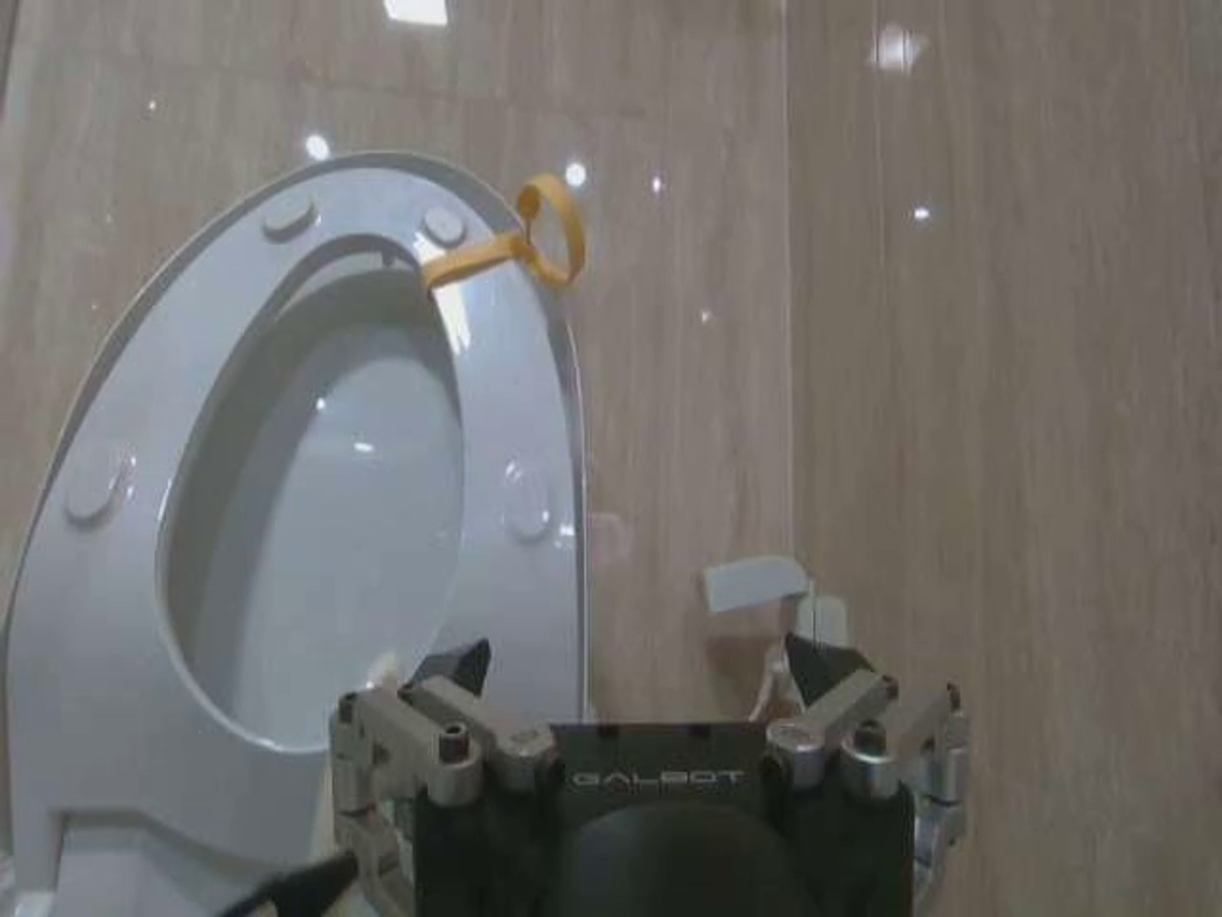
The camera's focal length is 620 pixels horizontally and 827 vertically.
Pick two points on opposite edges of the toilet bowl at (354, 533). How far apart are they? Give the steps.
Actual size ≈ 36.3 cm
Edge pixels: (29, 538), (582, 530)
Size in pixels = √((582 - 29)² + (538 - 530)²) = 553 px
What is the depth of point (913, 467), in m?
0.544
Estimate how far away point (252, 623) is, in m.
0.468
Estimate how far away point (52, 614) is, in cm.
38.9
